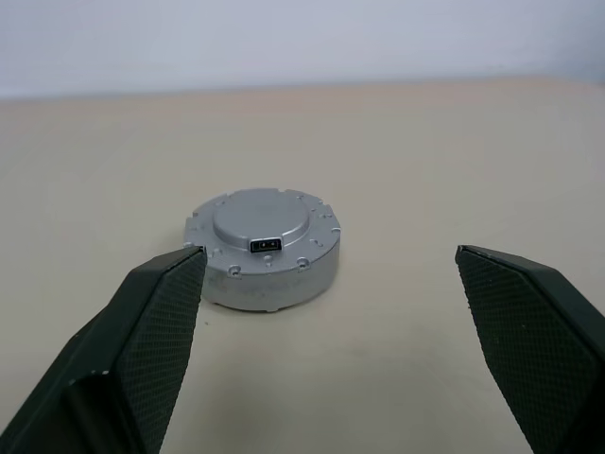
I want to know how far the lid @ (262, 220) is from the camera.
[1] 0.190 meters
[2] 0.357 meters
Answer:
1
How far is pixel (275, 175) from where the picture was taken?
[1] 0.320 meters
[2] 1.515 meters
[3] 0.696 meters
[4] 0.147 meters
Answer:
1
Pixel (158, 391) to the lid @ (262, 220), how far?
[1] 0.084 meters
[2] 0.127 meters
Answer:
2
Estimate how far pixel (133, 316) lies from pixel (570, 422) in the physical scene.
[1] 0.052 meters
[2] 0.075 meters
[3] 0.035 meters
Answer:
2
